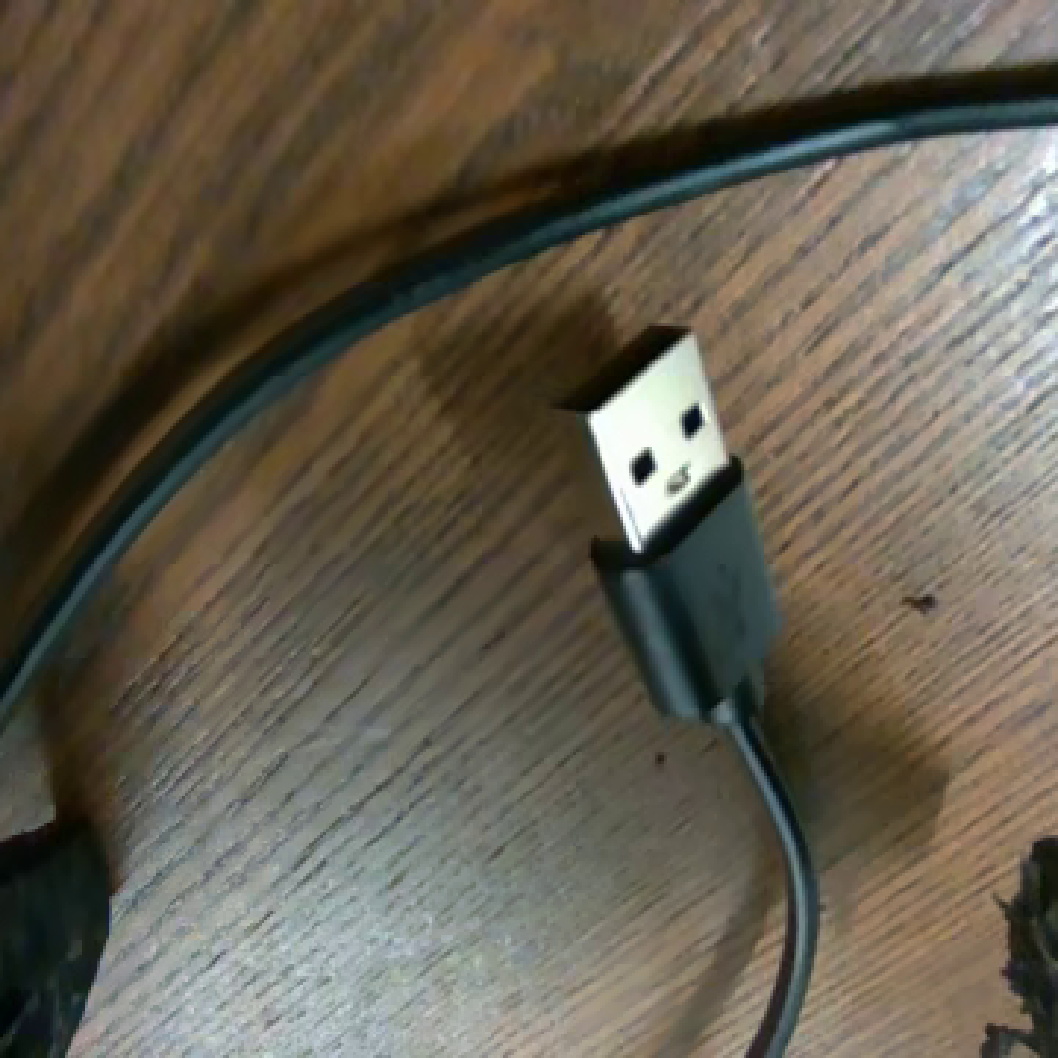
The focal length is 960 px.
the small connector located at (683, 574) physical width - 1.4 centimeters
